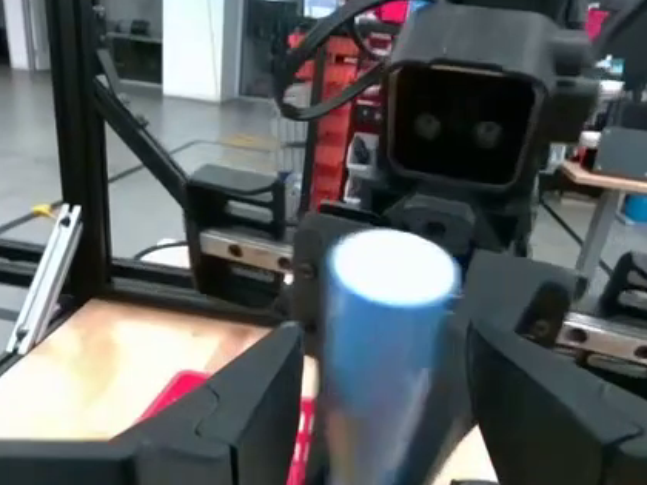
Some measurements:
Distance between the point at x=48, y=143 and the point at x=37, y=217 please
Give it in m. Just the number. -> 1.532
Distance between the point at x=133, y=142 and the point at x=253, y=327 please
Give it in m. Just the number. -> 0.222
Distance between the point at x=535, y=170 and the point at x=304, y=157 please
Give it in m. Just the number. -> 2.603
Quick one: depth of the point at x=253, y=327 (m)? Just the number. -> 0.536
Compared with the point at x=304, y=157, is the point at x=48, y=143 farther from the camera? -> yes
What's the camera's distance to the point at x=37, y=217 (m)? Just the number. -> 2.775
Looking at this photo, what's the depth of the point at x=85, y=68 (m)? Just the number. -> 0.460
